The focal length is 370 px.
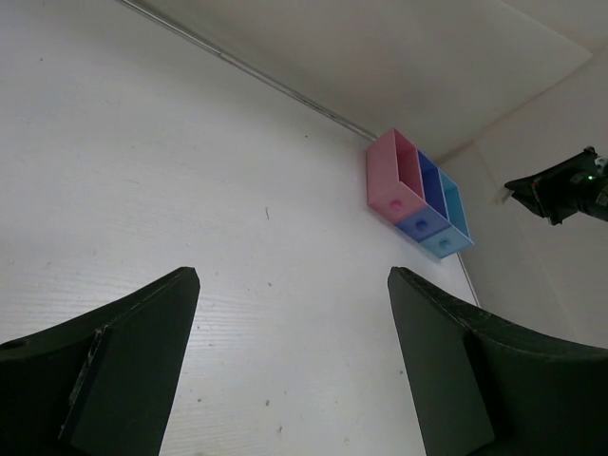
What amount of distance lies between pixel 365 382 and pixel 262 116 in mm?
403

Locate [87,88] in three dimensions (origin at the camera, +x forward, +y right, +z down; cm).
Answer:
(37.8, -22.5, -14.9)

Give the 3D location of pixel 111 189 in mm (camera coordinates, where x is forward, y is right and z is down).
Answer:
(344, -181, -41)

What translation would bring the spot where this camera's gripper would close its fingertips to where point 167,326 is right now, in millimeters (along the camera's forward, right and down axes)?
(-37, -36, 12)

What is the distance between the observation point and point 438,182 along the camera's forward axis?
750mm

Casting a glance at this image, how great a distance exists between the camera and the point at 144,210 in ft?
1.17

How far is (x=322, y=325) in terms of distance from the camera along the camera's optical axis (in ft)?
1.47

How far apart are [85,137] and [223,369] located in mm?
254

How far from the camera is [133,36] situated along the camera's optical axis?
0.46 m

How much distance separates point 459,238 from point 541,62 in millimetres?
389

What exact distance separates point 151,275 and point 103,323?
26.2cm

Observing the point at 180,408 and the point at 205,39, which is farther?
the point at 205,39

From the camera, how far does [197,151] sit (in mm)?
439

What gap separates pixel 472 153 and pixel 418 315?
0.91 metres

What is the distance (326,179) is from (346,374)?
30.6 centimetres

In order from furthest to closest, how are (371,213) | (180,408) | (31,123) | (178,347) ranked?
(371,213) > (31,123) > (180,408) > (178,347)

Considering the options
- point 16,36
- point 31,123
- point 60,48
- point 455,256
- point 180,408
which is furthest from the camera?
point 455,256

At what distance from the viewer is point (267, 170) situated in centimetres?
51.2

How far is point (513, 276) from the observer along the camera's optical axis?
2.623 feet

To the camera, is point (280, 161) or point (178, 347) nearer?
point (178, 347)

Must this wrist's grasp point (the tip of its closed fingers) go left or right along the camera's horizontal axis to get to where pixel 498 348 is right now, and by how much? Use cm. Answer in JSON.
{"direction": "right", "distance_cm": 4.3}

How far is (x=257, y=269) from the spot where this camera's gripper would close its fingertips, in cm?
27.5

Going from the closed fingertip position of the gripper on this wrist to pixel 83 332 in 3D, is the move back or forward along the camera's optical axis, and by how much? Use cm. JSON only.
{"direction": "back", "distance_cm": 6.9}

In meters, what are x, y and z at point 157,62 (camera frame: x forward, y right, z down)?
(0.466, -0.189, -0.217)

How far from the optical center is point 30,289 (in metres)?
0.27

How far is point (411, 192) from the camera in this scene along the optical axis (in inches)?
24.64
